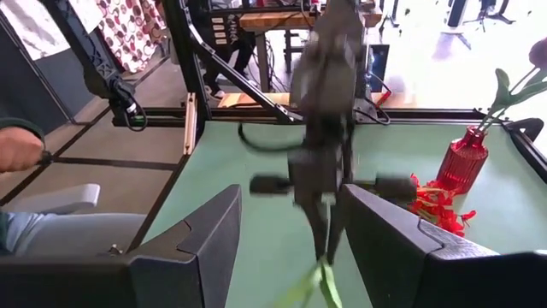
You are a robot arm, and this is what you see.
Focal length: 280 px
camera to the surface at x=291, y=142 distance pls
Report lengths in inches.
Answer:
27.3 inches.
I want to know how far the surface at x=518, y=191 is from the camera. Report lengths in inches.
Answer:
20.2 inches.
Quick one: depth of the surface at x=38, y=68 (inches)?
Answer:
92.4 inches.
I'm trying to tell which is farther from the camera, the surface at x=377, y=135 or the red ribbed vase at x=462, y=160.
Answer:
The surface at x=377, y=135.
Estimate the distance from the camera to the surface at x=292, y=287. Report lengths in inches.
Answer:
16.4 inches.
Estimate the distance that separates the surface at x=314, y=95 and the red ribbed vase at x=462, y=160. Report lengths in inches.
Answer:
14.8 inches.
